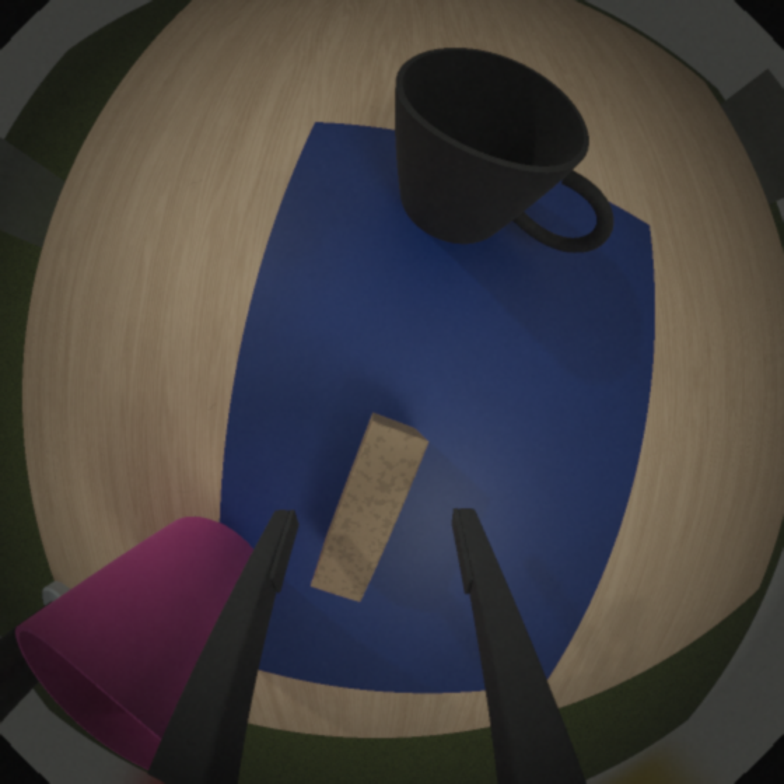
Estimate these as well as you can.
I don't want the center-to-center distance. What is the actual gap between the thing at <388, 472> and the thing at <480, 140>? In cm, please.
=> 11.3 cm.
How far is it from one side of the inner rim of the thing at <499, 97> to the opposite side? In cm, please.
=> 9.0 cm.
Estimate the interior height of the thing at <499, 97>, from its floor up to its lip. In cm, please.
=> 8.9 cm.
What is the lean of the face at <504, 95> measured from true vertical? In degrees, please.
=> 5°.
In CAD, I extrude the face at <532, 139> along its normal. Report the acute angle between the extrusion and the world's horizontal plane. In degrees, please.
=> 5°.
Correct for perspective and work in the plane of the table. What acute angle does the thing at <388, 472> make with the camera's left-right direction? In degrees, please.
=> 69°.
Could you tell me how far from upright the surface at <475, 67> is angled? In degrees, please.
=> 3°.
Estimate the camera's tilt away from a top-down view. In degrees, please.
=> 3°.
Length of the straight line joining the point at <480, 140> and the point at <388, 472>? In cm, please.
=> 21.8 cm.
